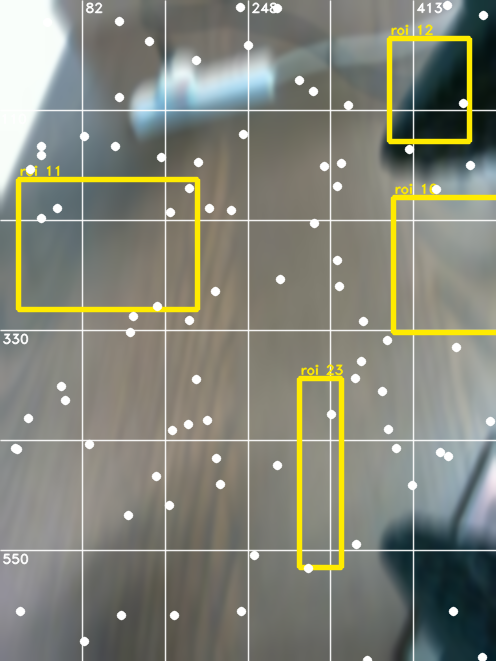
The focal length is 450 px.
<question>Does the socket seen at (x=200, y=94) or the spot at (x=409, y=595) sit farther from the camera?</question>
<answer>the socket seen at (x=200, y=94)</answer>
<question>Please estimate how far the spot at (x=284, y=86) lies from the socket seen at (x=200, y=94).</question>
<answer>11.6 cm</answer>
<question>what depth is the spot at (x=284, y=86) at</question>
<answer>62.3 cm</answer>
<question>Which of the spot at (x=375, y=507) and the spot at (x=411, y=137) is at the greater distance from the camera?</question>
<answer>the spot at (x=375, y=507)</answer>
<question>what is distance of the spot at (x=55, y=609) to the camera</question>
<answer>31.1 cm</answer>
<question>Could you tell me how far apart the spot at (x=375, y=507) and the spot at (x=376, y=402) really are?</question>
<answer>7.7 cm</answer>
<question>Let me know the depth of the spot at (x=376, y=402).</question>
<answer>33.7 cm</answer>
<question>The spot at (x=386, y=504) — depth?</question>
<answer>29.5 cm</answer>
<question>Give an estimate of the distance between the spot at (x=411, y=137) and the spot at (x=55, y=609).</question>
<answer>36.8 cm</answer>
